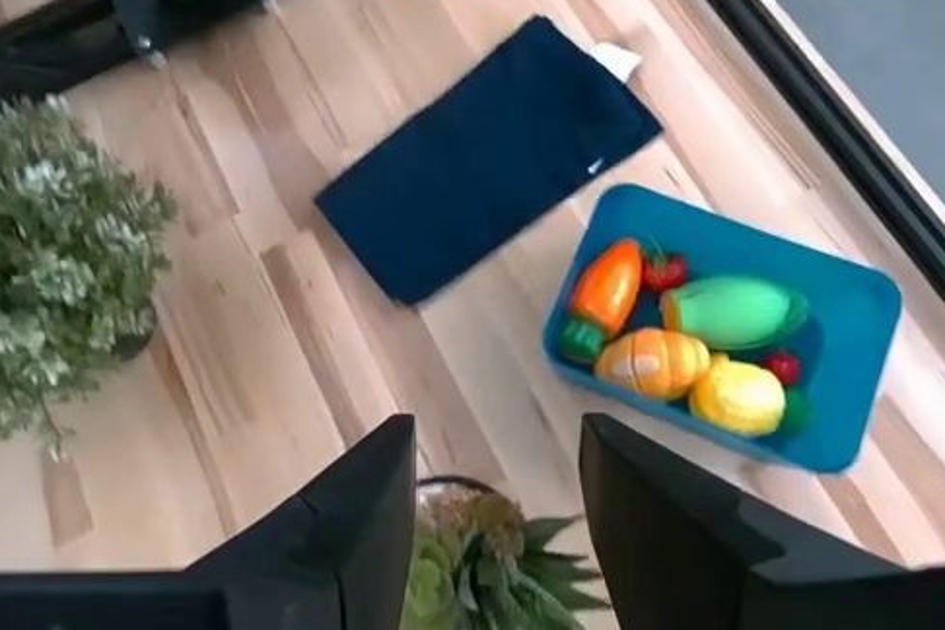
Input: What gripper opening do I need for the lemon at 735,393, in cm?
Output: 5.3 centimetres
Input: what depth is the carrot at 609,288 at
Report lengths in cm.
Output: 41.3 centimetres
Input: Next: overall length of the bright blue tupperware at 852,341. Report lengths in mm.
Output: 190 millimetres
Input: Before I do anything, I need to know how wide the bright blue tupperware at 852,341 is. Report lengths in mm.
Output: 130 millimetres
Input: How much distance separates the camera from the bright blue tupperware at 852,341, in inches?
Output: 15.5 inches
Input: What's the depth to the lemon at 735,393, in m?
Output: 0.376 metres
